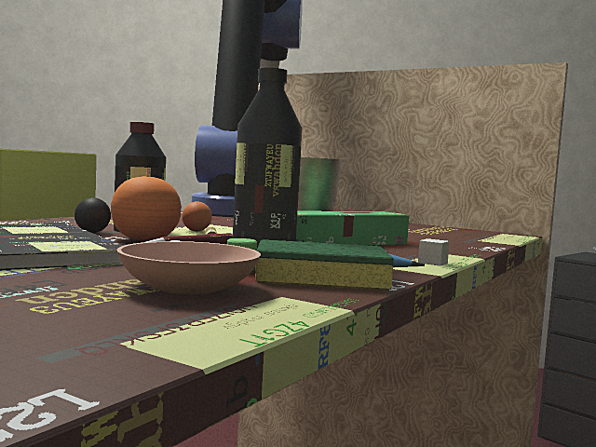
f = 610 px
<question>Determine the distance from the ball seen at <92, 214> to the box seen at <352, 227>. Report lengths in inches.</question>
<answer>12.3</answer>
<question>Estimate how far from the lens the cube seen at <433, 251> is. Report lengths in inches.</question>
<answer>24.9</answer>
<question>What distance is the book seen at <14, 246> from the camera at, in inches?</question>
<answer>20.2</answer>
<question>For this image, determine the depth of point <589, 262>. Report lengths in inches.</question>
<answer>84.4</answer>
